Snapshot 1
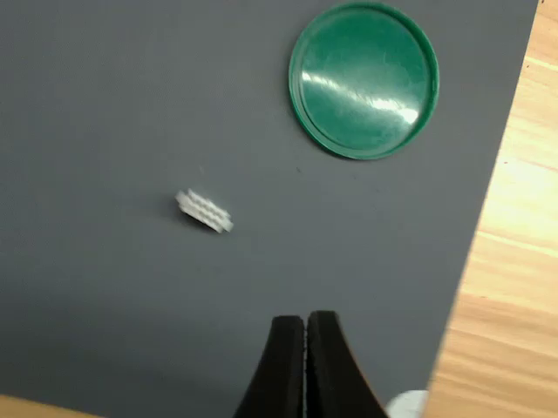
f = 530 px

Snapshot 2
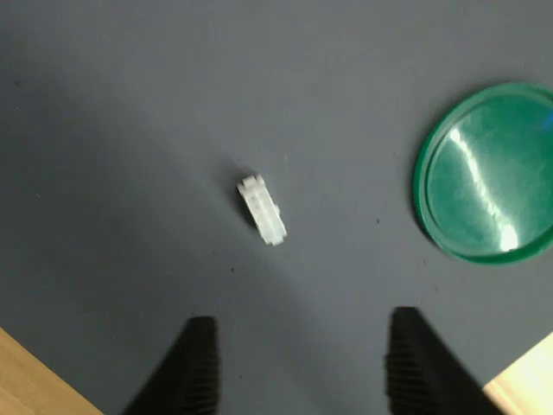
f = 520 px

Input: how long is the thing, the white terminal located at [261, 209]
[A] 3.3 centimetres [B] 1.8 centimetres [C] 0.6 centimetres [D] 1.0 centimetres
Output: [A]
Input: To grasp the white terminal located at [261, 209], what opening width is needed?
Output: 1.1 centimetres
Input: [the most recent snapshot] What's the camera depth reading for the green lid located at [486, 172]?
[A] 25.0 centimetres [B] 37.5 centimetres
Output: [A]
